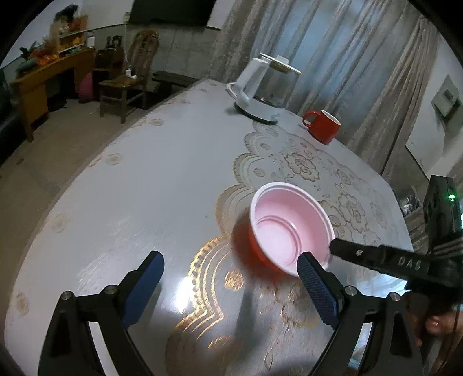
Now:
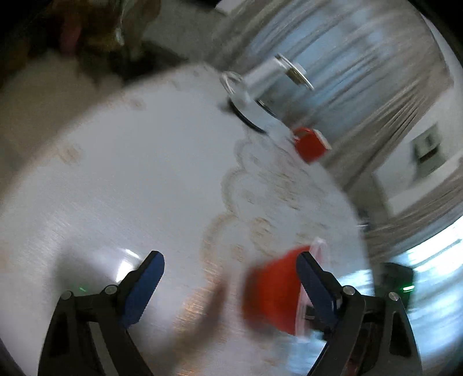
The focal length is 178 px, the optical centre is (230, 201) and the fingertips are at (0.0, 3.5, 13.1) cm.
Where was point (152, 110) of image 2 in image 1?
[170, 125]
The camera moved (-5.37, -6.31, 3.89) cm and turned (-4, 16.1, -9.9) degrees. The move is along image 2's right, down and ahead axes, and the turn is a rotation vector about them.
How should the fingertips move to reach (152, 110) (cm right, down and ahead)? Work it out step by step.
Same point in image 1: (170, 125)
Lens distortion: too large to triangulate
Estimated depth: about 22.3 cm
Right of the camera: about -11.7 cm
Down from the camera: about -13.6 cm
Offset = (right, down, depth) - fingertips = (-11.7, -13.6, 22.3) - (0.0, 3.5, 13.1) = (-11.7, -17.1, 9.2) cm
Would the fingertips close on that exact spot? no
